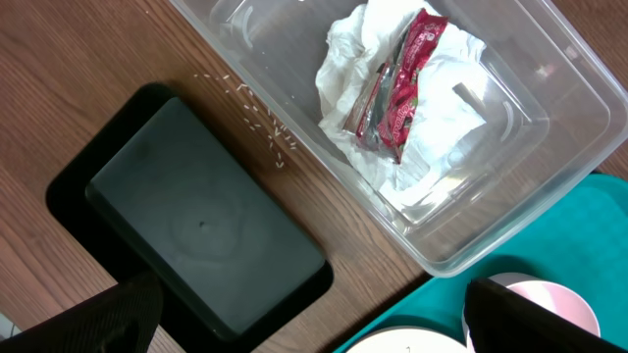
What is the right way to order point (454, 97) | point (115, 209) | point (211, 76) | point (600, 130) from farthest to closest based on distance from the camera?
1. point (115, 209)
2. point (211, 76)
3. point (454, 97)
4. point (600, 130)

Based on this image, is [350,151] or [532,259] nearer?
[350,151]

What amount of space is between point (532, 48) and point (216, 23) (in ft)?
0.949

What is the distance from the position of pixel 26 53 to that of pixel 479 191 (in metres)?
0.515

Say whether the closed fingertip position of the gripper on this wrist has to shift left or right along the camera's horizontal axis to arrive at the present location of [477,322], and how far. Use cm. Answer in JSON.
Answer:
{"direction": "right", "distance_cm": 4.7}

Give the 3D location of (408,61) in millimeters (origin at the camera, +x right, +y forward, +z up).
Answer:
(78, 267, 98)

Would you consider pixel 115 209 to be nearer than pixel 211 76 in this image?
No

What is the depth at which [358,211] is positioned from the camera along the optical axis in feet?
1.144

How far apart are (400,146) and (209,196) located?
213 mm

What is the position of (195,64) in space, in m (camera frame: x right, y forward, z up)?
(-0.128, 0.339, 0.121)

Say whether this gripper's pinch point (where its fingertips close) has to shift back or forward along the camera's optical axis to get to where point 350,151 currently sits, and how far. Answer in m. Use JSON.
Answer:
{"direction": "forward", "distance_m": 0.189}

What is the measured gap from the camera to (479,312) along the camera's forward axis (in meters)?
0.089

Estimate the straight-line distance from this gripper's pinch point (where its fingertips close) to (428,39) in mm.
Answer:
247

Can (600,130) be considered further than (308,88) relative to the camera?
No

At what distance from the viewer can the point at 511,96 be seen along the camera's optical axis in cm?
31.4

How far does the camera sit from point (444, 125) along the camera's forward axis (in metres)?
0.312

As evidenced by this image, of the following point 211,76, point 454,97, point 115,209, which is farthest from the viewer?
point 115,209

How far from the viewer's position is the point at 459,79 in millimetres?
307

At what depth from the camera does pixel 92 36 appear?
0.341 m

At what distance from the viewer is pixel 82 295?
0.385 m

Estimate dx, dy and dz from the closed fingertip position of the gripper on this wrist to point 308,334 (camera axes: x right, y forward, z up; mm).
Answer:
(-8, 278, -151)

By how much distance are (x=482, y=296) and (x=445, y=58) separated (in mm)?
271

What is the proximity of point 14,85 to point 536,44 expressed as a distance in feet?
1.719

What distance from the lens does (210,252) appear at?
1.198 feet

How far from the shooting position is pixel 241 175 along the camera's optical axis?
35.0 centimetres

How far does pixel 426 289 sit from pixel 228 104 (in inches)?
11.68

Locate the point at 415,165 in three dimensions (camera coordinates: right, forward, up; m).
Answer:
(0.099, 0.318, 0.013)
